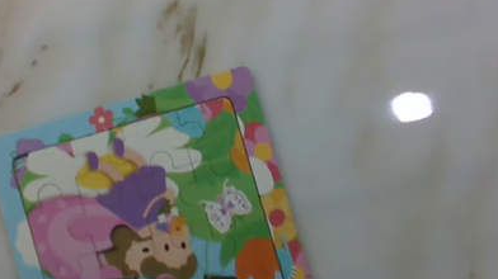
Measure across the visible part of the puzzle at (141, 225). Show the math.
Real size: about 14.6 cm
Opposite edges: (17, 260), (282, 186)
Size in the image = sqrt((282 - 17)^2 + (260 - 186)^2) = 275 px
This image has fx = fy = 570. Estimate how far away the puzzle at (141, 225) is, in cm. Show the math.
Distance = focal length * real size / size in the image = 570 * 14.6 / 275 = 30.3 cm
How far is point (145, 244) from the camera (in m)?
0.30
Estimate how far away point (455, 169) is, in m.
0.31
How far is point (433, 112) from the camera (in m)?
0.31
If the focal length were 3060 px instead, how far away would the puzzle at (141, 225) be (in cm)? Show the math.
Distance = focal length * real size / size in the image = 3060 * 14.6 / 275 = 162.5 cm
